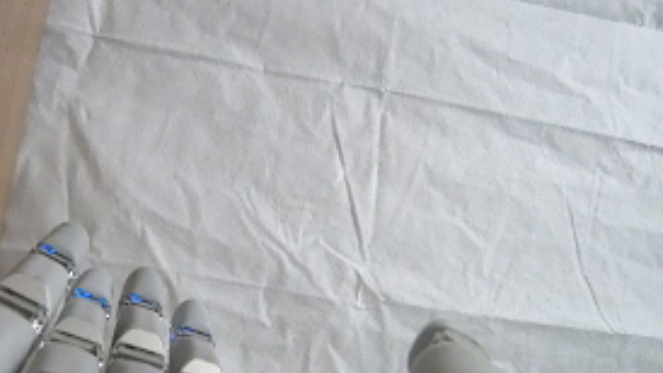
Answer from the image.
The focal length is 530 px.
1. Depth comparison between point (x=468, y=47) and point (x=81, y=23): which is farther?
point (x=468, y=47)
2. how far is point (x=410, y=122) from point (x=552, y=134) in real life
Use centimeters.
16.0 cm
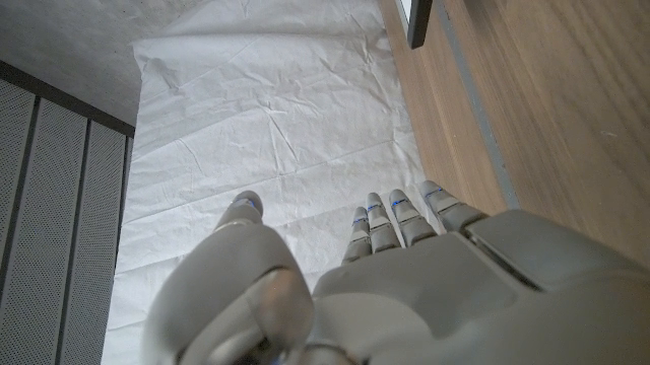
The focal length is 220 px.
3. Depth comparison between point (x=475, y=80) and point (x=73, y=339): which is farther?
point (x=73, y=339)
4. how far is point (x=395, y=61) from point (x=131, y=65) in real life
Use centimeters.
125.5 cm
